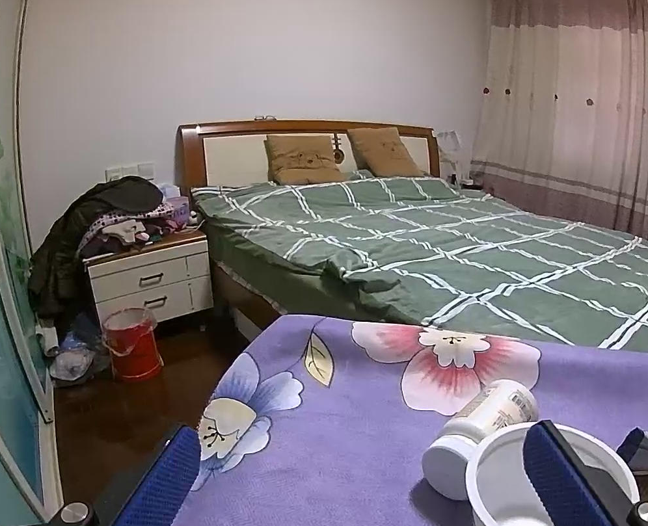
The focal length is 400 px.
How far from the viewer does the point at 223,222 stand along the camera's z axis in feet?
5.801

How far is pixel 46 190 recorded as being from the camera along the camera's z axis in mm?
1687

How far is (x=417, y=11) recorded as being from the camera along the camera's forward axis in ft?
8.611

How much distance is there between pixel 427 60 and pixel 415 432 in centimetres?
315.0

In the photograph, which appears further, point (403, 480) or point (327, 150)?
point (327, 150)

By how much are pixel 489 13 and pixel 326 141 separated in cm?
221.7

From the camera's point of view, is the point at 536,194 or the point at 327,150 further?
the point at 536,194

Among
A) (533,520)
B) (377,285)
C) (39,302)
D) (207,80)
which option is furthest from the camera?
(207,80)

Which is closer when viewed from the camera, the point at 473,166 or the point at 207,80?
the point at 207,80

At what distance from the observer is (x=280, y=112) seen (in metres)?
2.312

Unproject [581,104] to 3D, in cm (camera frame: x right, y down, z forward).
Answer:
(192.6, -130.9, 245.2)

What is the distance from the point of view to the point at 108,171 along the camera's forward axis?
6.032 ft

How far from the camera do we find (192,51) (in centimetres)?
192.5

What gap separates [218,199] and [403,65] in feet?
5.730

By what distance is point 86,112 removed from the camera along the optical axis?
5.597 ft

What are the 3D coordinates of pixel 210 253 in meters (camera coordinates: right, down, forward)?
(-0.550, -0.056, 1.894)

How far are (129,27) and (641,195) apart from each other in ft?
11.114

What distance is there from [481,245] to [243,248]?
92.3cm

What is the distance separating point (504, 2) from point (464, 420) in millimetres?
3850

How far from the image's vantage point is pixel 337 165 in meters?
2.364

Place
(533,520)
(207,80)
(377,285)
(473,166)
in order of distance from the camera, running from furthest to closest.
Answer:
1. (473,166)
2. (207,80)
3. (377,285)
4. (533,520)

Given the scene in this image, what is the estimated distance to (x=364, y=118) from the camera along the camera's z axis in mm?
2647

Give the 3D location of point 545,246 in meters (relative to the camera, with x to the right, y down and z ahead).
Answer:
(0.886, -0.089, 1.443)
